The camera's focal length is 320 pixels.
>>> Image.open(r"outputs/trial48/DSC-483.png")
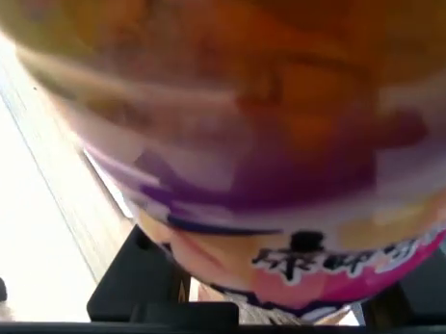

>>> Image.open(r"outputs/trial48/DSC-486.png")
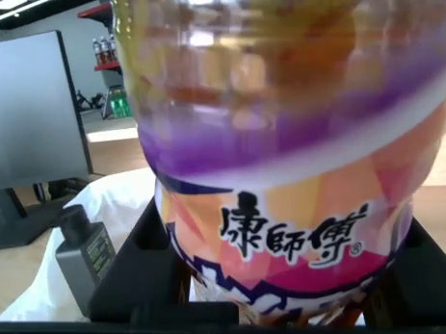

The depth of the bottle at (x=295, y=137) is 5.2 centimeters.
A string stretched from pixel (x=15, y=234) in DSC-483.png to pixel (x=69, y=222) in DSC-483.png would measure 4.3 centimeters.
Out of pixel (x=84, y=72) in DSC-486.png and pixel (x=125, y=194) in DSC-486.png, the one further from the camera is pixel (x=84, y=72) in DSC-486.png.
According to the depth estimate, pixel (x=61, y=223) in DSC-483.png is 29.8 centimeters from the camera.
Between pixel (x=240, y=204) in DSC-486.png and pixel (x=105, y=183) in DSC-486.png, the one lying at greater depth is pixel (x=105, y=183) in DSC-486.png.
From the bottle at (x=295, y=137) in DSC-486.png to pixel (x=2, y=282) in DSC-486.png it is 66.7 centimeters.
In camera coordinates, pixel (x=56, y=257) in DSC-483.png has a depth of 28.5 centimeters.
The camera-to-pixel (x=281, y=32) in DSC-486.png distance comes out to 4.6 centimeters.
